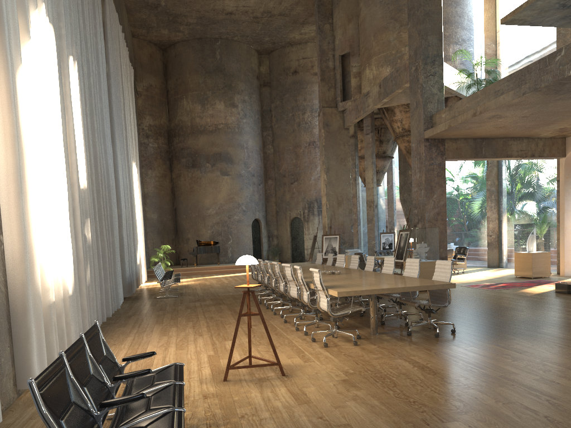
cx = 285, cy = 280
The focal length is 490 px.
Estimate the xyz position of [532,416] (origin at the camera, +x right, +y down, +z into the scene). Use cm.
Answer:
(188, 103, 372)

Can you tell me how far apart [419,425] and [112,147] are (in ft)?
38.8

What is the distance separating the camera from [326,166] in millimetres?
19330

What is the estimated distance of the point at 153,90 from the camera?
2466 cm

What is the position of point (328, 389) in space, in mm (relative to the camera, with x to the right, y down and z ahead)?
(403, 1031, 4631)

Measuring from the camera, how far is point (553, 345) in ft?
19.4

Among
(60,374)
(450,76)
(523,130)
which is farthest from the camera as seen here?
(450,76)

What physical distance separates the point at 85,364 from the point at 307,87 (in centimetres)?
2485

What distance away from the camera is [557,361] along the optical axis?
5.18 meters

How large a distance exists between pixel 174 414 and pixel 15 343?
271cm

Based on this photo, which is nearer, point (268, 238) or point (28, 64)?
point (28, 64)

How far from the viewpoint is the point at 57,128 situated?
21.4ft

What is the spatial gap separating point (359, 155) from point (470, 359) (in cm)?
1745

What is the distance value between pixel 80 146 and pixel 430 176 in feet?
28.3

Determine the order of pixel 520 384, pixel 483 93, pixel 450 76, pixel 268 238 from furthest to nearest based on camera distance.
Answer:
pixel 268 238
pixel 450 76
pixel 483 93
pixel 520 384

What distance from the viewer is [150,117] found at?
80.5 feet

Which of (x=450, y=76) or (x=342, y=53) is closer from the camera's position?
(x=450, y=76)

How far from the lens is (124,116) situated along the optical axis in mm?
15443

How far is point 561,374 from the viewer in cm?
474

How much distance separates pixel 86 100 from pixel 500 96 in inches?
308

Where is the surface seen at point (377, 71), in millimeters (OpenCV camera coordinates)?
(3083, -7034, 16469)

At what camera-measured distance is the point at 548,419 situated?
11.9 feet

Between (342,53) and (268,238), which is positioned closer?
(342,53)
